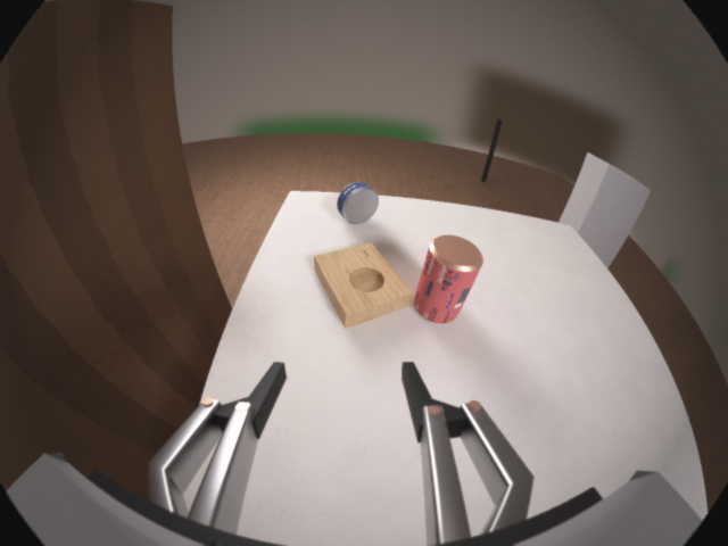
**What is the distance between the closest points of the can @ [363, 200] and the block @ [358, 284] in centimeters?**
9.9 cm

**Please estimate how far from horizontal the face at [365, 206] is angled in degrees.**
90°

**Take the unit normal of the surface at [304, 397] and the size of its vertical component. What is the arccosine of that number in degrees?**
0°

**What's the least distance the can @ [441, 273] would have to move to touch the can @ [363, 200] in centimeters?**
21.1 cm

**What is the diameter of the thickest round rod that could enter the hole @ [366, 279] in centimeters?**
5.2 cm

